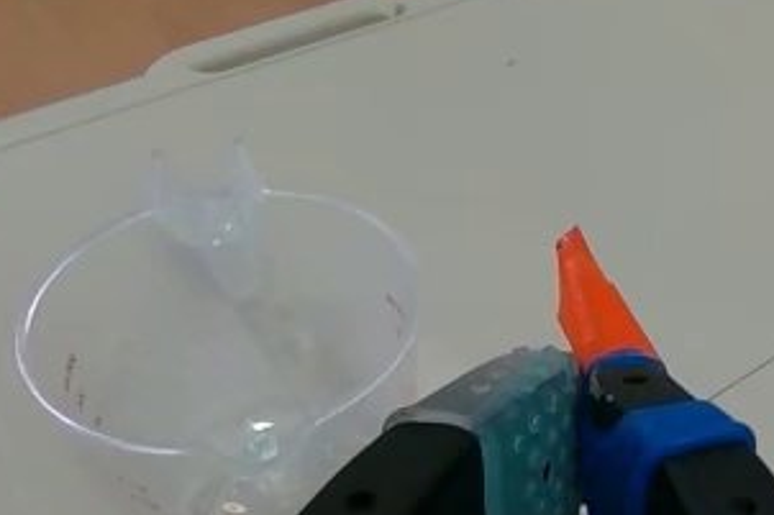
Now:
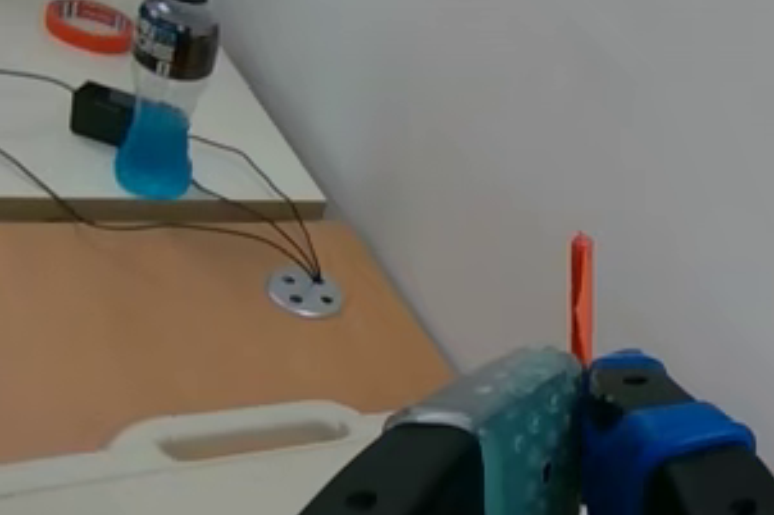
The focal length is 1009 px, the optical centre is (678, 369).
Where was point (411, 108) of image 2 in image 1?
out of view
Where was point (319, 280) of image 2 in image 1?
out of view
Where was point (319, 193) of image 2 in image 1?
out of view
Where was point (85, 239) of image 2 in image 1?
out of view
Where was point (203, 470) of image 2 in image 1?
[249, 80]
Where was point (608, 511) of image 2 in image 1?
on the gripper
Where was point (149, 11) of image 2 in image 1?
out of view
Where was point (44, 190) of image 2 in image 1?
out of view
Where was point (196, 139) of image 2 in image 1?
out of view
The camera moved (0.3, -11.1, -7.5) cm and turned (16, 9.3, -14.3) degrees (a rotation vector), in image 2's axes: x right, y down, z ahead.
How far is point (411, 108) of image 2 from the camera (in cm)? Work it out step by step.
In image 1: out of view, so can't triangulate
Depth ≈ 100.1 cm
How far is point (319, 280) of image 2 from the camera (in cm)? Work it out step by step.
In image 1: out of view, so can't triangulate
Depth ≈ 101.8 cm
